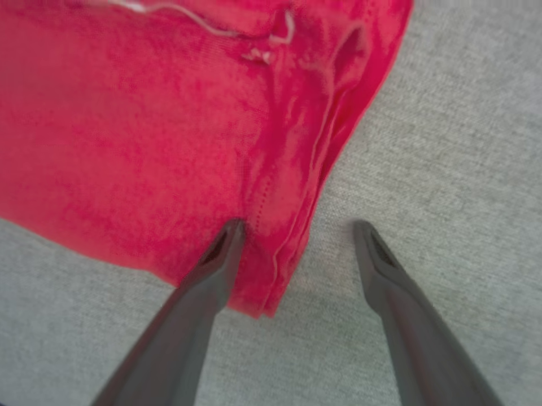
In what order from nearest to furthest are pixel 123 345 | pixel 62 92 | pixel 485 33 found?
pixel 485 33 < pixel 62 92 < pixel 123 345

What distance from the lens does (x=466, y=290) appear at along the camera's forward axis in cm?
9.3

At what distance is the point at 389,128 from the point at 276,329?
8.5 cm

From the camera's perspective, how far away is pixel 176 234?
4.09 inches

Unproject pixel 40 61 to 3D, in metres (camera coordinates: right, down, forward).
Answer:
(-0.080, -0.049, 0.097)

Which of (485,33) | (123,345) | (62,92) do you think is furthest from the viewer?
(123,345)

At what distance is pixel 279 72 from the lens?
8.5 centimetres

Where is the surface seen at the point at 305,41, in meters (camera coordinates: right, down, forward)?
(0.010, -0.048, 0.081)

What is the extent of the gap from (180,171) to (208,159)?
0.036ft

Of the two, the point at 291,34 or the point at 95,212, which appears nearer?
the point at 291,34

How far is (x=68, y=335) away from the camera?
130 millimetres

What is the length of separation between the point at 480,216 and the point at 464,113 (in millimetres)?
34

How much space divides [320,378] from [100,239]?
10.3cm

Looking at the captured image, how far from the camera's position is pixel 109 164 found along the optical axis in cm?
10.2

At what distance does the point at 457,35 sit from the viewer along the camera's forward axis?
0.079 m

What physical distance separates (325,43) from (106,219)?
0.321 ft

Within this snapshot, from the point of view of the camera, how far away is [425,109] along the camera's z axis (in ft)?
0.276

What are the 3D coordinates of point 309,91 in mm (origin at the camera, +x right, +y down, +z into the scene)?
(11, -34, 83)

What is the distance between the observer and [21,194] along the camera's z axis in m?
0.110

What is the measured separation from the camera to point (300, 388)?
0.114 meters

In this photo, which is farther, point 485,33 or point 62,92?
point 62,92

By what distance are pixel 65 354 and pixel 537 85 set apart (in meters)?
0.218
